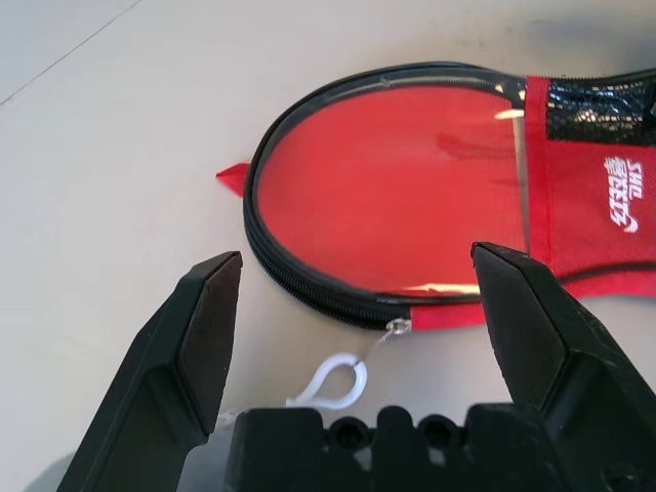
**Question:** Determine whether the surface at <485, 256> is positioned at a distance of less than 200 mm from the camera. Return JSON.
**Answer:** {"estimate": true}

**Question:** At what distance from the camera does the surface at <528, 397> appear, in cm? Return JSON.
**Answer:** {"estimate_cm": 8.7}

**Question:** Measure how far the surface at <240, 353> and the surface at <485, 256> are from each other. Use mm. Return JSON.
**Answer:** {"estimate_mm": 132}

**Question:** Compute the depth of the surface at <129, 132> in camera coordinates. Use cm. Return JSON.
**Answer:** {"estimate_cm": 30.8}

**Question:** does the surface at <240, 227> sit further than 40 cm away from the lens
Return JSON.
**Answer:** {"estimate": false}

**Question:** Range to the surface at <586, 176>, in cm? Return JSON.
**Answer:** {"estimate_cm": 21.9}

